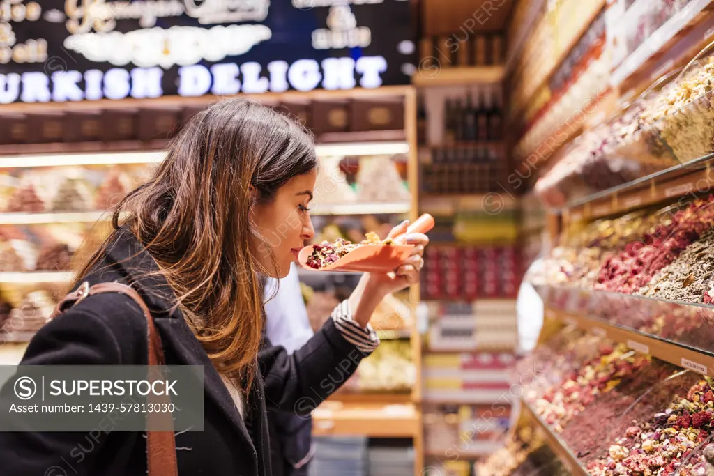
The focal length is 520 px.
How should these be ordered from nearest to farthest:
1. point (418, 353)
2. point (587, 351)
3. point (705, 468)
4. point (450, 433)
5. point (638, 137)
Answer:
point (705, 468), point (638, 137), point (587, 351), point (418, 353), point (450, 433)

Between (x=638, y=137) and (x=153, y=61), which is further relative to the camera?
(x=153, y=61)

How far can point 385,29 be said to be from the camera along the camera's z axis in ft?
12.5

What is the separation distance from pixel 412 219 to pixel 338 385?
209 cm

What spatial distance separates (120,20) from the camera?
3.94m

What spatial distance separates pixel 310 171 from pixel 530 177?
3.18m

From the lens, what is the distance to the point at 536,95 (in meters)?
3.47

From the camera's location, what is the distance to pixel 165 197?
1.15 m

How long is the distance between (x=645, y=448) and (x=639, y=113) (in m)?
0.90

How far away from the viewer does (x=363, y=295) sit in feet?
5.10

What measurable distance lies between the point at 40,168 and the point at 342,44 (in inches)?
95.0

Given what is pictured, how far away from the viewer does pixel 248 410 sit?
126 cm

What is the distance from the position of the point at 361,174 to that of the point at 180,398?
111 inches

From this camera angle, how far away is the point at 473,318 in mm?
4281

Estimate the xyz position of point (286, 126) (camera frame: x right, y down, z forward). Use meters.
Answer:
(-0.17, -0.27, 1.26)

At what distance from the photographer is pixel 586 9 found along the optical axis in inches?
94.6

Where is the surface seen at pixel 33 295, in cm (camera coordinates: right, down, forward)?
(-228, 40, 369)

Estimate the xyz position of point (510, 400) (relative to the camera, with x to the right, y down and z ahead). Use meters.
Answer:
(1.22, 1.29, 4.17)

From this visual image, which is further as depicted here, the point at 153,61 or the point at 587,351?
the point at 153,61

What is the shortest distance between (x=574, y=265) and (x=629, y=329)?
1.89 ft

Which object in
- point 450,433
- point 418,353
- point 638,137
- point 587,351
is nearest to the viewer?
point 638,137

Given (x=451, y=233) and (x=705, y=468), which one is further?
(x=451, y=233)

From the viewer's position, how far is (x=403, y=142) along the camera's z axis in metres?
3.72
